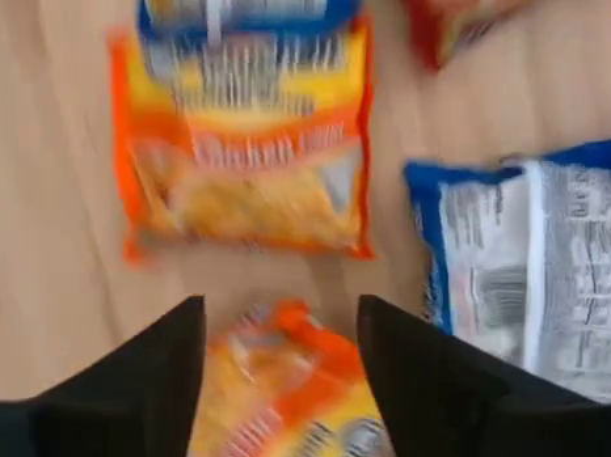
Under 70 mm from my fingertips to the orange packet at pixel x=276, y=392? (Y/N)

N.

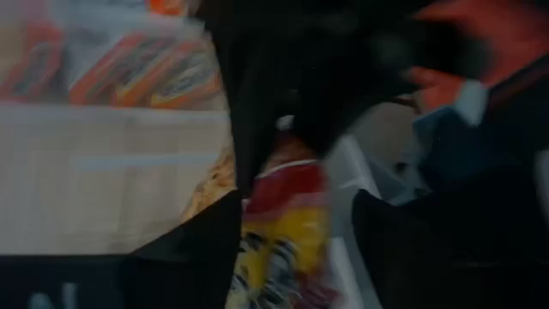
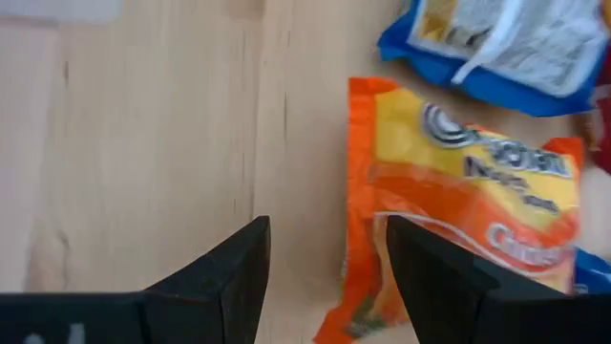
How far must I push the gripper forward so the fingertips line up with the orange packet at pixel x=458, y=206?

It's 8 mm.

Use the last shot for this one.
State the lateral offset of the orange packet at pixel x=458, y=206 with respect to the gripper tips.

Something like 48 mm right.

